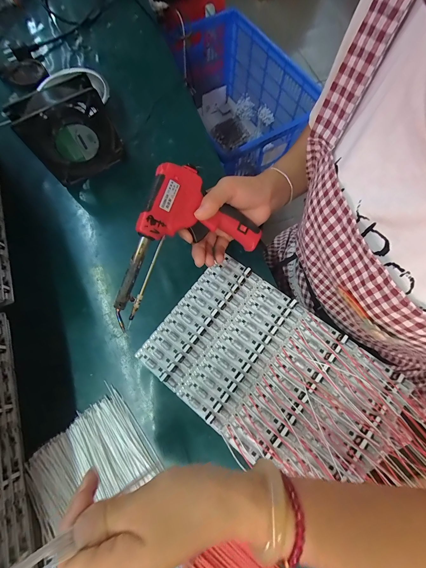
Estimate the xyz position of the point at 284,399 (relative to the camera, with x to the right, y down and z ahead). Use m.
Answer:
(0.090, 0.145, 0.315)

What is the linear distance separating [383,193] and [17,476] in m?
0.47

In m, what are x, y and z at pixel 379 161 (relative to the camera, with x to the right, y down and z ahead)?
(0.132, -0.097, 0.199)

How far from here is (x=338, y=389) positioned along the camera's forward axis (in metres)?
0.31

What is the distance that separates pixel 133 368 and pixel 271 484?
216 mm

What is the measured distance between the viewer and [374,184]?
0.673ft

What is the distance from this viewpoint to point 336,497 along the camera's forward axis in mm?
206

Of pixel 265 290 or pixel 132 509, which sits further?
pixel 265 290

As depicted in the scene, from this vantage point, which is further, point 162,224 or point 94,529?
point 162,224

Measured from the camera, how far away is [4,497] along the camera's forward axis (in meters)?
0.27

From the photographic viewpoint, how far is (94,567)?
0.508ft

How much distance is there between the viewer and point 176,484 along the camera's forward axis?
0.18 metres

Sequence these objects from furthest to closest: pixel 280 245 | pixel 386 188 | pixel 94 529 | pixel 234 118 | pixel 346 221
pixel 234 118 → pixel 280 245 → pixel 346 221 → pixel 386 188 → pixel 94 529

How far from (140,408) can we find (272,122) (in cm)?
120.7

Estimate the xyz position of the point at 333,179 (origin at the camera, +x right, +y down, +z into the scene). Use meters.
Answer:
(0.112, -0.097, 0.234)

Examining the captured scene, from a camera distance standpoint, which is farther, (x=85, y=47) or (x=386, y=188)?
(x=85, y=47)

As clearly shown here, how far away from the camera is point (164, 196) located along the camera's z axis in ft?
0.89

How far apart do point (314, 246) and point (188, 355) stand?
0.687 feet

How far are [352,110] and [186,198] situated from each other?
0.567 feet

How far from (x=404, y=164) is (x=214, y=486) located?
0.883ft

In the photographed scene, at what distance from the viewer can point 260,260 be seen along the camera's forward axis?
392 mm

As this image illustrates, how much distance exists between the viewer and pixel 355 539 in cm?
17.8

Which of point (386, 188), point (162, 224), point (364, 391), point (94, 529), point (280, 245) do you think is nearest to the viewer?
point (94, 529)
